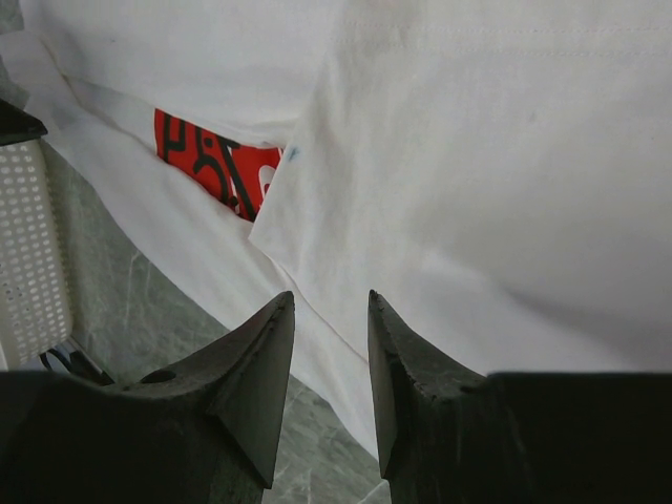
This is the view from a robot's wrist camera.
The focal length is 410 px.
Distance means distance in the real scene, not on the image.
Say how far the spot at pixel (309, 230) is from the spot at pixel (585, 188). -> About 136 mm, straight-line.
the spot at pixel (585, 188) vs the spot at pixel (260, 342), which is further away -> The farther one is the spot at pixel (585, 188).
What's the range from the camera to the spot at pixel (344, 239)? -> Around 216 mm.
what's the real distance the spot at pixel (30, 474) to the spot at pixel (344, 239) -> Approximately 186 mm.
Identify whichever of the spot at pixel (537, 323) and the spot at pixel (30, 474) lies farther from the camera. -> The spot at pixel (537, 323), by depth.
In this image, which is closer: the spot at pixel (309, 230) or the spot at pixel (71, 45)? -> The spot at pixel (309, 230) is the nearer one.
